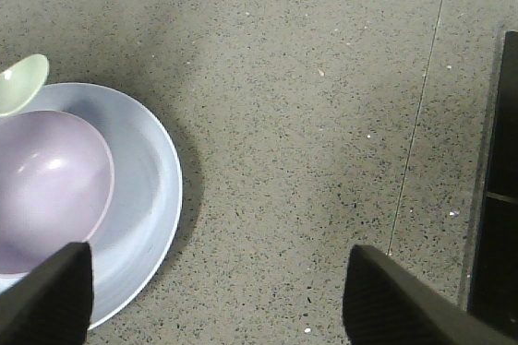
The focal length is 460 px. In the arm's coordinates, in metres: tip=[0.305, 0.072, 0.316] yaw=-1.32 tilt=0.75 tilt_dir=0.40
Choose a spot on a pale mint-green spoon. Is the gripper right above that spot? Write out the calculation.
Pale mint-green spoon: at (10, 89)
Spot straight below the gripper: (257, 320)
Error right in the image: about -0.153 m
Error up in the image: about 0.135 m
Image right, in the arm's axes = (cos(yaw), sin(yaw)) = (cos(-1.32), sin(-1.32)) = (0.248, -0.969)
Image up, in the arm's axes = (-sin(yaw), cos(yaw)) = (0.969, 0.248)
Move = error right * image right + error up * image up = -0.153 * (0.248, -0.969) + 0.135 * (0.969, 0.248) = (0.093, 0.182) m
New position = tip + move = (0.305, 0.072) + (0.093, 0.182) = (0.398, 0.254) m
Distance to move = sqrt(0.093^2 + 0.182^2) = 0.204 m
Lined up (within 0.02 m)? 0.204 >= 0.02, so no
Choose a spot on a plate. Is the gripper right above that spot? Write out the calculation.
Plate: at (131, 242)
Spot straight below the gripper: (257, 320)
Error right in the image: about -0.102 m
Error up in the image: about 0.059 m
Image right, in the arm's axes = (cos(yaw), sin(yaw)) = (cos(-1.32), sin(-1.32)) = (0.248, -0.969)
Image up, in the arm's axes = (-sin(yaw), cos(yaw)) = (0.969, 0.248)
Move = error right * image right + error up * image up = -0.102 * (0.248, -0.969) + 0.059 * (0.969, 0.248) = (0.032, 0.113) m
New position = tip + move = (0.305, 0.072) + (0.032, 0.113) = (0.337, 0.185) m
Distance to move = sqrt(0.032^2 + 0.113^2) = 0.117 m
Lined up (within 0.02 m)? 0.117 >= 0.02, so no
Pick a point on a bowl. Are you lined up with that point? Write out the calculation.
Bowl: at (30, 186)
Spot straight below the gripper: (257, 320)
Error right in the image: about -0.195 m
Error up in the image: about 0.109 m
Image right, in the arm's axes = (cos(yaw), sin(yaw)) = (cos(-1.32), sin(-1.32)) = (0.248, -0.969)
Image up, in the arm's axes = (-sin(yaw), cos(yaw)) = (0.969, 0.248)
Move = error right * image right + error up * image up = -0.195 * (0.248, -0.969) + 0.109 * (0.969, 0.248) = (0.057, 0.216) m
New position = tip + move = (0.305, 0.072) + (0.057, 0.216) = (0.362, 0.288) m
Distance to move = sqrt(0.057^2 + 0.216^2) = 0.223 m
Lined up (within 0.02 m)? 0.223 >= 0.02, so no
